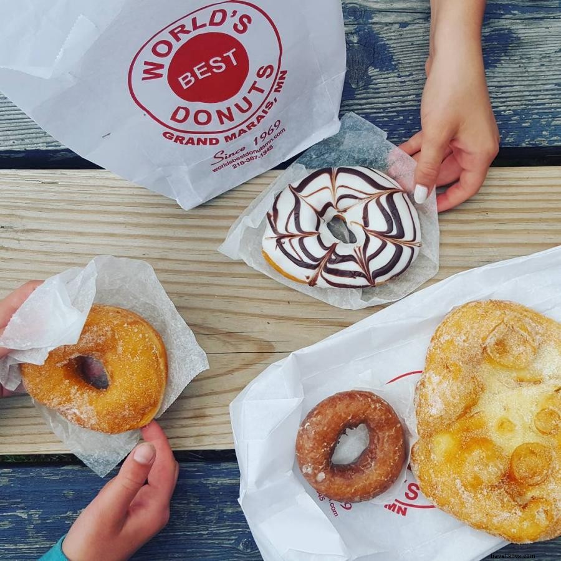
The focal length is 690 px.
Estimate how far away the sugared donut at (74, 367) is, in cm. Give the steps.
Edge pixels: (20, 369), (168, 369)
Actual size: about 9.5 cm
Apparent size = 168 - 20 = 148 px
Distance = focal length * actual size / apparent size = 690 * 9.5 / 148 = 44.3 cm
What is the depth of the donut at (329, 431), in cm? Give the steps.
Edge pixels: (295, 446), (408, 446)
Actual size: about 7.1 cm
Apparent size = 408 - 295 = 113 px
Distance = focal length * actual size / apparent size = 690 * 7.1 / 113 = 43.4 cm
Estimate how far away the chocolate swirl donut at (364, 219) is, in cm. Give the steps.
Edge pixels: (262, 237), (421, 237)
Actual size: about 10.6 cm
Apparent size = 421 - 262 = 159 px
Distance = focal length * actual size / apparent size = 690 * 10.6 / 159 = 46.0 cm
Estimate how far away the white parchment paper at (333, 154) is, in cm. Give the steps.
Edge pixels: (249, 266), (385, 132)
Actual size: about 13.3 cm
Apparent size = sqrt((385 - 249)^2 + (266 - 132)^2) = 191 px
Distance = focal length * actual size / apparent size = 690 * 13.3 / 191 = 48.0 cm
